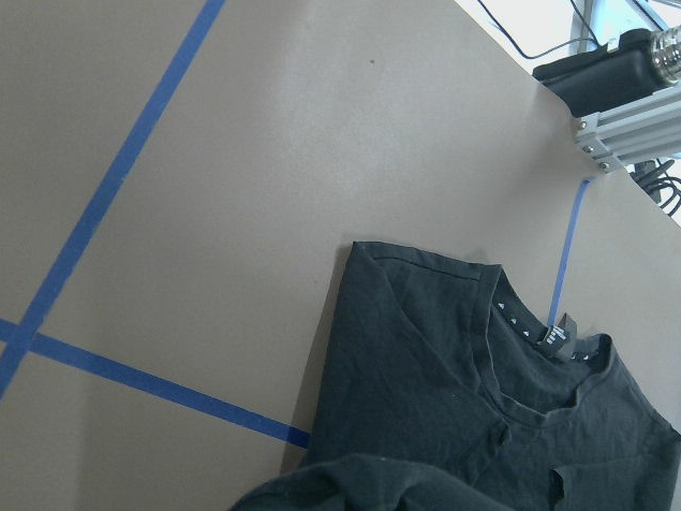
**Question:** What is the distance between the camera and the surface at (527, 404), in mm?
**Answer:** 450 mm.

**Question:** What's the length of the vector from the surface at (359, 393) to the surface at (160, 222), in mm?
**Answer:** 176 mm.

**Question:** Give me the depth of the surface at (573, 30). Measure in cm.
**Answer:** 73.9 cm.

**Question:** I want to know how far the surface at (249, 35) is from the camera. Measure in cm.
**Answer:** 34.5 cm.

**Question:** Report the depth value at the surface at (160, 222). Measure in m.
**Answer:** 0.299 m.

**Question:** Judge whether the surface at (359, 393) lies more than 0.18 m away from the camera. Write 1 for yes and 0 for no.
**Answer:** 1

